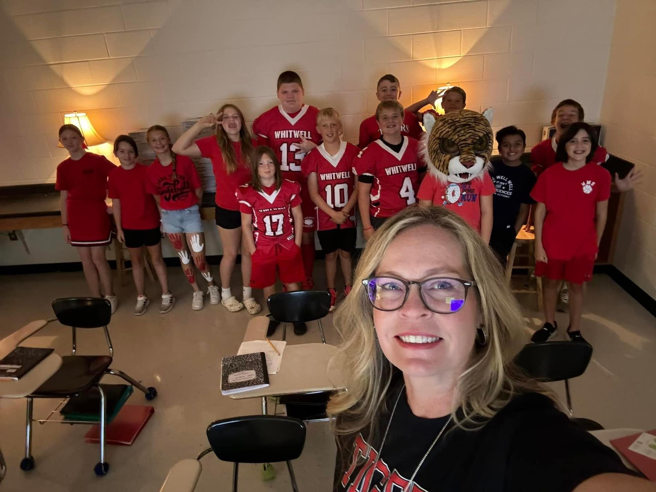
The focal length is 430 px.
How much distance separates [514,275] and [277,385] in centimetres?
277

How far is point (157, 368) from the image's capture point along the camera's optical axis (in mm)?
2895

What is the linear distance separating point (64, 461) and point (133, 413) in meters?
0.38

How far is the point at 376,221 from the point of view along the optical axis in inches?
124

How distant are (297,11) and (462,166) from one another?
7.02 feet

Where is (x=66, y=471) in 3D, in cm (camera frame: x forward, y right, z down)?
(215, -131, 113)

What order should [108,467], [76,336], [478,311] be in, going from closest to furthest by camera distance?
[478,311], [108,467], [76,336]

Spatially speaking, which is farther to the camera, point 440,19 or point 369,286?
point 440,19

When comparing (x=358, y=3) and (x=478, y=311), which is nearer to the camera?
(x=478, y=311)

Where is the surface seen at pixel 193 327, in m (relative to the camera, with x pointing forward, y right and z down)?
(3.37, -1.06, 0.64)

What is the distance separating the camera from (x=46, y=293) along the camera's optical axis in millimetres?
4094

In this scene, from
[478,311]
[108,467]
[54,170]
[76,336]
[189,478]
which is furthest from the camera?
[54,170]

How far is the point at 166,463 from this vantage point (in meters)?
2.15

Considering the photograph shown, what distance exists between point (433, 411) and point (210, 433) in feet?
2.67

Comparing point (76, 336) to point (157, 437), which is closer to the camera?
point (157, 437)

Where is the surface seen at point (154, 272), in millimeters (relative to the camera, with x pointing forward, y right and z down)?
(4191, -1699, 257)

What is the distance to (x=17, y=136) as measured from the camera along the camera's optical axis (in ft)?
13.2

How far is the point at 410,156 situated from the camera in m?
2.96

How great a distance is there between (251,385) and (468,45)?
10.6ft

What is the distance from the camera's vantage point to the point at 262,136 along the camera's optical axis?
3.38 metres

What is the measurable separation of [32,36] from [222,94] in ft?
5.57

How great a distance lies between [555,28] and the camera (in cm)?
347

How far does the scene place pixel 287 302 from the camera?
230 centimetres
